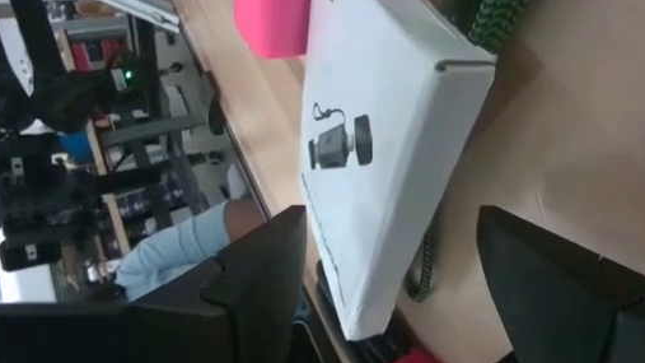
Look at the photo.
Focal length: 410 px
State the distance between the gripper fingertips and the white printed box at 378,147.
0.8 in
